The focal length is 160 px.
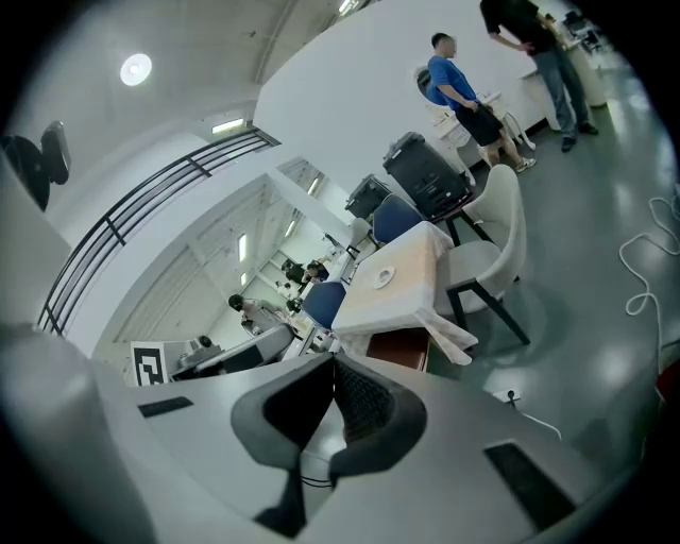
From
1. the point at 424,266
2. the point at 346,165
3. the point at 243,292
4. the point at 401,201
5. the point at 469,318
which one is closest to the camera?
the point at 424,266

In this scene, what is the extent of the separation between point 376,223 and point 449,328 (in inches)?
41.83

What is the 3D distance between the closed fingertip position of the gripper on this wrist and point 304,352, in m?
1.837

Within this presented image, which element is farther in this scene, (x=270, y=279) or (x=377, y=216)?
(x=270, y=279)

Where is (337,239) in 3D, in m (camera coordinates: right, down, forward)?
(0.040, -0.604, 2.672)

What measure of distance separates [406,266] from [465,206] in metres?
0.433

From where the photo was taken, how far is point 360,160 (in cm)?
230.0

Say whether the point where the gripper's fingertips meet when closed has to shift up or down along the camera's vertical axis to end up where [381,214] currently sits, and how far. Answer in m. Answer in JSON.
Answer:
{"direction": "up", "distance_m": 0.568}

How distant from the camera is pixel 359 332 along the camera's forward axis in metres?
0.799

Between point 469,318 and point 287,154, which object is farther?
point 287,154

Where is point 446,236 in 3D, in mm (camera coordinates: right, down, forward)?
(659, -229, 821)

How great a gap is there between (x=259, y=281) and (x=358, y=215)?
183.56 inches

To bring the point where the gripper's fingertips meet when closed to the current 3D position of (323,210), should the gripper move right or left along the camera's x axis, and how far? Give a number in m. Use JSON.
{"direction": "left", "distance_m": 0.178}

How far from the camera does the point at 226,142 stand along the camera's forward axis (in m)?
2.133

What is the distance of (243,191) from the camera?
2022 mm

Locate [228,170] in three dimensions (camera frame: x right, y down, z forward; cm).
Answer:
(-154.8, -153.4, 184.7)

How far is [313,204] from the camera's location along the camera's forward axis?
2.437 meters

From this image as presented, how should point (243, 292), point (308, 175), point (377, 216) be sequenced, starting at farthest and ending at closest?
1. point (243, 292)
2. point (308, 175)
3. point (377, 216)

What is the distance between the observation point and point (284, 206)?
192.45 inches

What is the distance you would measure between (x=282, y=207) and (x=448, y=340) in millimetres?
5342

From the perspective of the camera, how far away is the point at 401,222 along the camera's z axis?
3.850ft

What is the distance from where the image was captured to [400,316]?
548 millimetres

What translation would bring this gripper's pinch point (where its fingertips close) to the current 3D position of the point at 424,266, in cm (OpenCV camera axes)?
(37.5, -9.0, 50.2)

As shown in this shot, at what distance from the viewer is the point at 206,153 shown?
188.5 centimetres

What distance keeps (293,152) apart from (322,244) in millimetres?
4439

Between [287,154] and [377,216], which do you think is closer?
[377,216]

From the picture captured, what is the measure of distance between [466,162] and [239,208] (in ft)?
12.608
